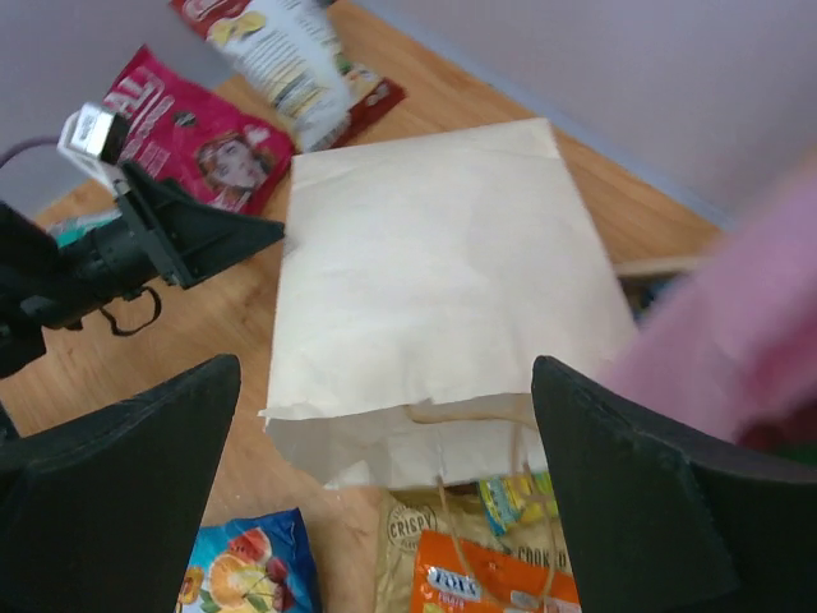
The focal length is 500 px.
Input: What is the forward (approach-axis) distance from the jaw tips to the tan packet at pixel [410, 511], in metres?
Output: Approximately 0.061 m
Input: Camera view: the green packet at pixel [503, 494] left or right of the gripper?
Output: Right
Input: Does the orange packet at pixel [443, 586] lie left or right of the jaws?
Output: Right
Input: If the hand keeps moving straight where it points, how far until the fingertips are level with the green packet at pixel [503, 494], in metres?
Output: Approximately 0.063 m
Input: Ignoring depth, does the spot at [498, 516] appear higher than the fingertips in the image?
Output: No
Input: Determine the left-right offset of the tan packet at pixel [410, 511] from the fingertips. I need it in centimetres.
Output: Right 1.1 cm
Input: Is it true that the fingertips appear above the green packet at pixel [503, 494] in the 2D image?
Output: Yes
